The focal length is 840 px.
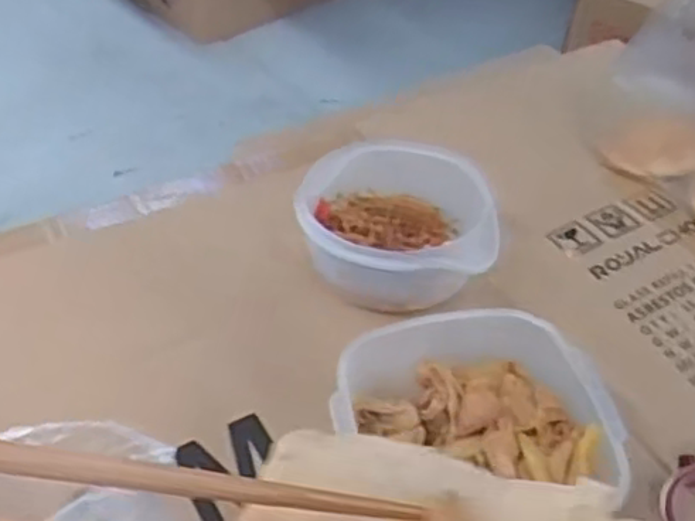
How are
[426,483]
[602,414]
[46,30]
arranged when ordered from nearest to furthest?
[426,483] < [602,414] < [46,30]

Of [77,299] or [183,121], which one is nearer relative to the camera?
[77,299]

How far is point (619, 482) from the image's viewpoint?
0.474 metres

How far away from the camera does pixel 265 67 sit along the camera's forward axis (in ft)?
4.714

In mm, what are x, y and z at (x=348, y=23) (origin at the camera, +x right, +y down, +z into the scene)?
(3, -425, 1498)

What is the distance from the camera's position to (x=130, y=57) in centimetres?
147.0

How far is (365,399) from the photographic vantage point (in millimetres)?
540

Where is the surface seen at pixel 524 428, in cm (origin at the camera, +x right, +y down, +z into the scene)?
(10.8, 10.3, 50.8)

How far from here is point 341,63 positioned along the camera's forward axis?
1.419 m

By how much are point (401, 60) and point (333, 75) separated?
11.6 cm

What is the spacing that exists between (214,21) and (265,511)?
52.58 inches

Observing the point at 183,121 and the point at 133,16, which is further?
the point at 133,16

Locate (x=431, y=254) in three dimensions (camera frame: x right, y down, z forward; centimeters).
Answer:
(6.1, -0.5, 60.4)

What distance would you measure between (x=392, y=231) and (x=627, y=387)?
0.210 metres

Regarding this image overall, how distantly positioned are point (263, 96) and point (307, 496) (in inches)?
47.09

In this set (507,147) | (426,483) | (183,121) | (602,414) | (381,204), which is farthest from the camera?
(183,121)

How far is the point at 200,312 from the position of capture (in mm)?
611

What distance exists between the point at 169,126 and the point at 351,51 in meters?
0.338

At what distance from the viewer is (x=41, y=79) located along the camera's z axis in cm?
141.6

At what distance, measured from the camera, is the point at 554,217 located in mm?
682

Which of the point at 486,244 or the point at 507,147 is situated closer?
the point at 486,244

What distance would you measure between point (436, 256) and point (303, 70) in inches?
34.81

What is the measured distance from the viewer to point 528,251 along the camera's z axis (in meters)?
0.654
